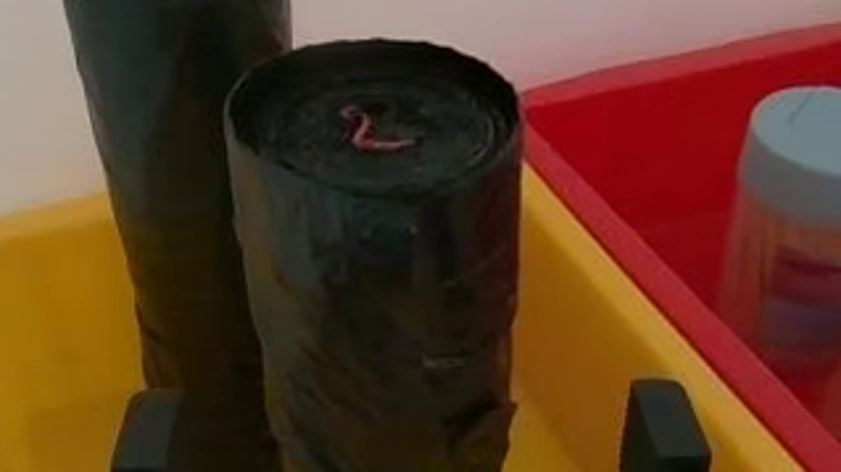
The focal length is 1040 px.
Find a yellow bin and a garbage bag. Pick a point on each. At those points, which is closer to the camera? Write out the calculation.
Yellow bin: pixel (27, 294), depth ~ 31.6 cm
Garbage bag: pixel (373, 148), depth ~ 15.6 cm
Depths: 15.6 < 31.6
Answer: garbage bag
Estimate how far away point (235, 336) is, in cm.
25.8
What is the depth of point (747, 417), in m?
0.227
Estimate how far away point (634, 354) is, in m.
0.266
